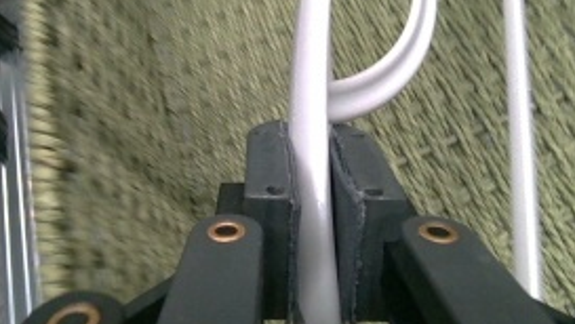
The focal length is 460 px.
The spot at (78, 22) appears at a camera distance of seventeen centimetres.
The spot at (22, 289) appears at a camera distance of ninety-five centimetres.
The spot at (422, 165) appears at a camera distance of twenty-two centimetres.
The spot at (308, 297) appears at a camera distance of nine centimetres.
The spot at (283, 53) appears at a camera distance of twenty-five centimetres.
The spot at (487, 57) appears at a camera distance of twenty-three centimetres.
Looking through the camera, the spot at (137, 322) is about seven centimetres away.
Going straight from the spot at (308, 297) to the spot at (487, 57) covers eighteen centimetres.
